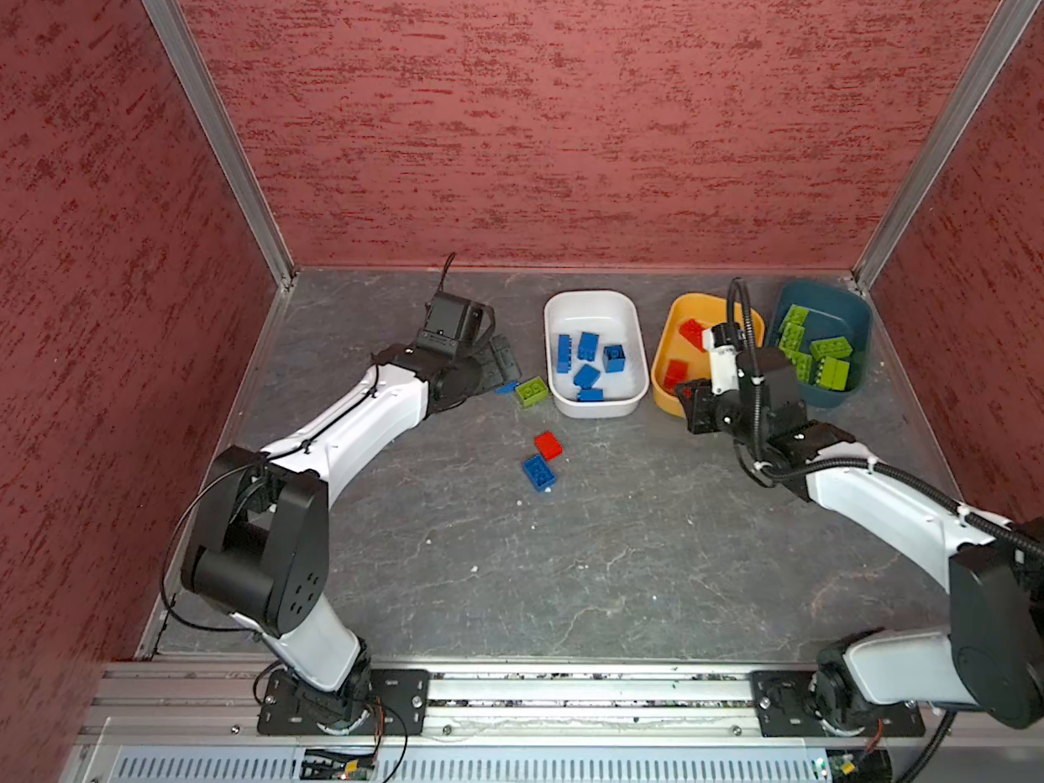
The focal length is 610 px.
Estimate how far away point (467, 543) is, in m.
0.889
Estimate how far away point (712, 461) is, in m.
0.975
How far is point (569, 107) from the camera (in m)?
0.982
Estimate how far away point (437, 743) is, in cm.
73.1
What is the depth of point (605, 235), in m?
1.206
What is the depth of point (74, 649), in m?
0.725
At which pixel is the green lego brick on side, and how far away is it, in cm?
(833, 374), 104.4 cm
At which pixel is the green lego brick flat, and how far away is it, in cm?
(832, 347), 109.8 cm
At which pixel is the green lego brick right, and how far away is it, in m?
(796, 321), 1.136 m
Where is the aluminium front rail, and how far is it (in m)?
(139, 702), 0.770 m
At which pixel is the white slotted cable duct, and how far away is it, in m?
(729, 764), 0.720 m
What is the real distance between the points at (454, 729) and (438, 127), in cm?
87.4
